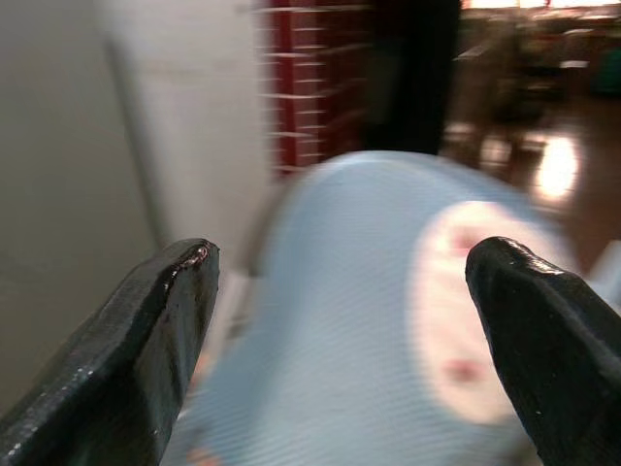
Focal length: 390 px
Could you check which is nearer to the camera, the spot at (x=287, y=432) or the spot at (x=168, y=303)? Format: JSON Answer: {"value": "spot at (x=168, y=303)"}
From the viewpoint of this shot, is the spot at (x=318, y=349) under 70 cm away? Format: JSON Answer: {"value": true}
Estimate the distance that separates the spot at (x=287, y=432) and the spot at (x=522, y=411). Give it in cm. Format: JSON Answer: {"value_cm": 29.5}
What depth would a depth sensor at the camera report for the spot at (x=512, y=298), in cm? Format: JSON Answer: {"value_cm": 8.1}
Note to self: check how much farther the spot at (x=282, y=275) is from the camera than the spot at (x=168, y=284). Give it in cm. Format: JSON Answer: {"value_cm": 29.9}
